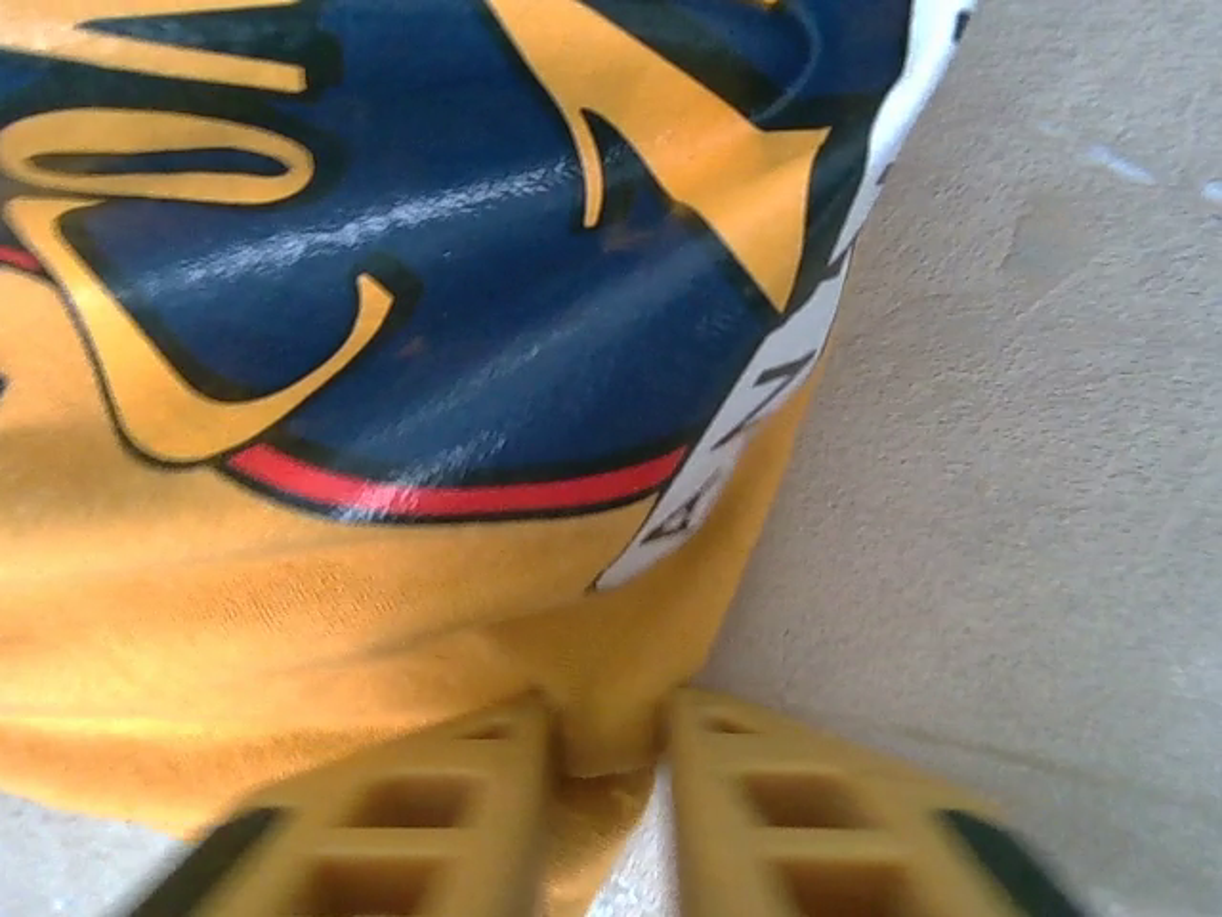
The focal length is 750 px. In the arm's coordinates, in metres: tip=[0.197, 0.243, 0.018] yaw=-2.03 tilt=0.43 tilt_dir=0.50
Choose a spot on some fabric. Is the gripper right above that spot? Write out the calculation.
Fabric: at (417, 314)
Where the gripper would land: (612, 725)
Offset right in the picture ≈ -0.017 m
Offset up in the picture ≈ 0.051 m
Picture right, in the arm's axes = (cos(yaw), sin(yaw)) = (cos(-2.03), sin(-2.03)) = (-0.443, -0.896)
Picture up, in the arm's axes = (-sin(yaw), cos(yaw)) = (0.896, -0.443)
Move = offset right × picture right + offset up × picture up = -0.017 × (-0.443, -0.896) + 0.051 × (0.896, -0.443) = (0.053, -0.007) m
Goal = tip + move = (0.197, 0.243) + (0.053, -0.007) = (0.250, 0.236) m
Distance to move = √(0.053² + (-0.007)²) = 0.053 m
Lined up (within 0.02 m)? 0.053 ≥ 0.02, so no
